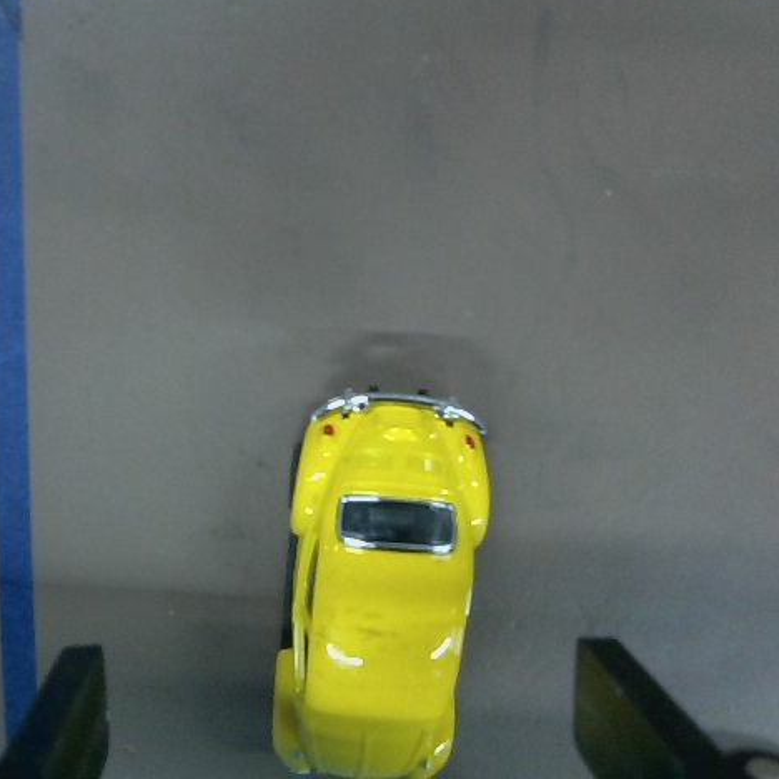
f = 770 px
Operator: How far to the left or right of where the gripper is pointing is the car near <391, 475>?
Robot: Right 13 millimeters
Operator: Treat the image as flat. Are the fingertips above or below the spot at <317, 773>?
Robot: Above
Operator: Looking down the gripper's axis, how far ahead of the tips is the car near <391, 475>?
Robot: 12 millimeters
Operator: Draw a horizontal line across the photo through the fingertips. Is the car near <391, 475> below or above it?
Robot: Above
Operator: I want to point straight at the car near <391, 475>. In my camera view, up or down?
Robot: Up
